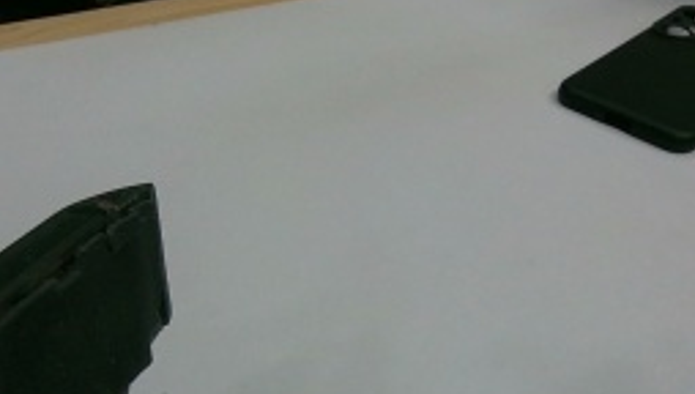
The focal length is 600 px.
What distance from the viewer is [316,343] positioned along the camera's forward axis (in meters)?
0.197

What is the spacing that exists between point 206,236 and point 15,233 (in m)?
0.074

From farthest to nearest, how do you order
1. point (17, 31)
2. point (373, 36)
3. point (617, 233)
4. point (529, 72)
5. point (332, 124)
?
point (17, 31) → point (373, 36) → point (529, 72) → point (332, 124) → point (617, 233)

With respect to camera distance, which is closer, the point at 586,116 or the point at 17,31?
the point at 586,116

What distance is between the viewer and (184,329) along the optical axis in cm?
20.4

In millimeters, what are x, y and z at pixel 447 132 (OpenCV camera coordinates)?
(50, -32, 291)

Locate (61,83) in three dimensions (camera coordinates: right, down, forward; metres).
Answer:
(-0.155, -0.062, 0.338)

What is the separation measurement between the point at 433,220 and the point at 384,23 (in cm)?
19.7

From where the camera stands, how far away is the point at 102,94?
32.8cm

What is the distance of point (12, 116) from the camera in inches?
12.27

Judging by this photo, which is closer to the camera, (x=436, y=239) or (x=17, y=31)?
(x=436, y=239)

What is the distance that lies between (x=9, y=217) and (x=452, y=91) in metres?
0.217

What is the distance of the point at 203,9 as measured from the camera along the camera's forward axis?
46.7cm

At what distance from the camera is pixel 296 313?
0.680 feet

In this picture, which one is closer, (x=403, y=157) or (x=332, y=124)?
(x=403, y=157)

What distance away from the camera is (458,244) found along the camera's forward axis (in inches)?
9.06

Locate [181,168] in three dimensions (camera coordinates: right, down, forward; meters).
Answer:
(-0.073, -0.013, 0.274)

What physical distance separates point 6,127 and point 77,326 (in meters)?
0.273

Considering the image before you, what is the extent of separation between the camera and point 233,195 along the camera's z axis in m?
0.258

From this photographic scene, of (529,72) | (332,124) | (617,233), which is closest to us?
(617,233)

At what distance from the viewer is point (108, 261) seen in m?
0.078

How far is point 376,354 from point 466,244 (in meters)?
0.061

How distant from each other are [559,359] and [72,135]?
242 millimetres
